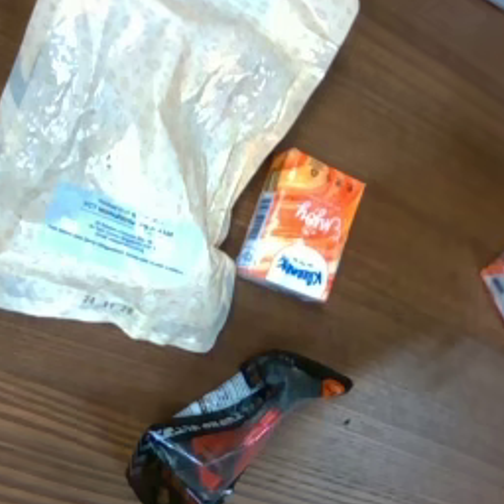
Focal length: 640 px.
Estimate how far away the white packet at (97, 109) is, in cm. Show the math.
True size ≈ 13.4 cm
Endpoints: (10, 77), (257, 168)
Size in pixels = √((257 - 10)² + (168 - 77)²) = 263 px
Depth = focal length · true size / size in pixels = 640 · 13.4 / 263 = 32.6 cm
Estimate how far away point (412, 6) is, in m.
0.41
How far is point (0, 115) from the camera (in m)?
0.31
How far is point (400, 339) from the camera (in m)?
0.42
